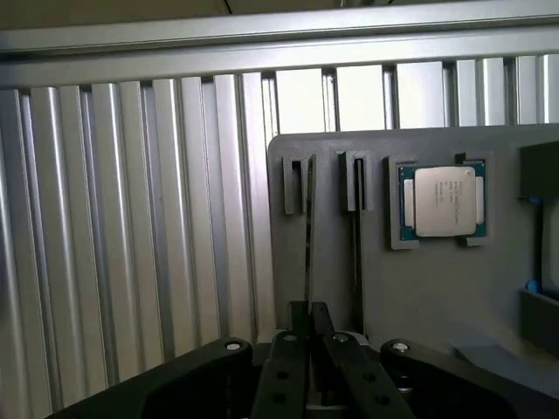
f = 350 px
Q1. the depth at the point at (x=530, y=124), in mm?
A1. 214 millimetres, roughly.

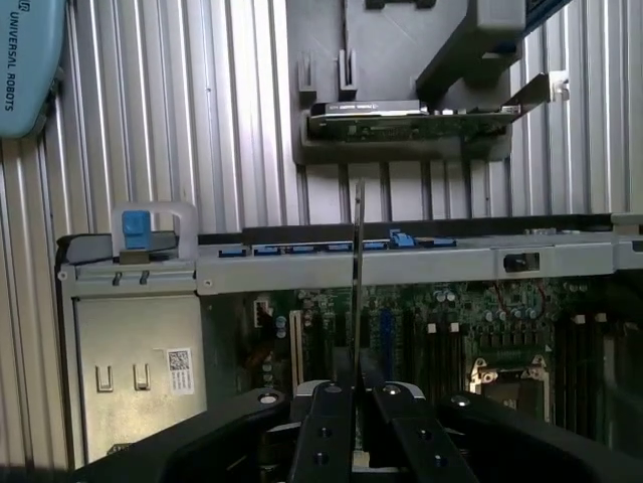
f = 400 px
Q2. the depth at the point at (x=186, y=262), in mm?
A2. 211 millimetres, roughly.

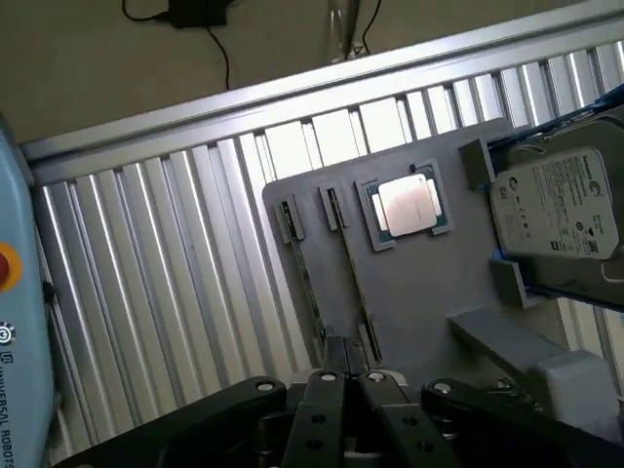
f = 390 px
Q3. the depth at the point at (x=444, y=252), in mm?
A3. 309 millimetres, roughly.

